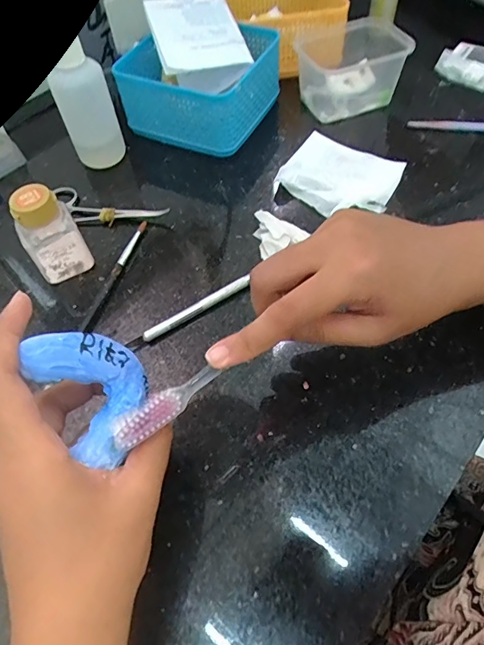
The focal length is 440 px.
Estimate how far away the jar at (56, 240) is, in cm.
34.3
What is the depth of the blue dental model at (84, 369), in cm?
21.0
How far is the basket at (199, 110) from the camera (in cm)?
45.7
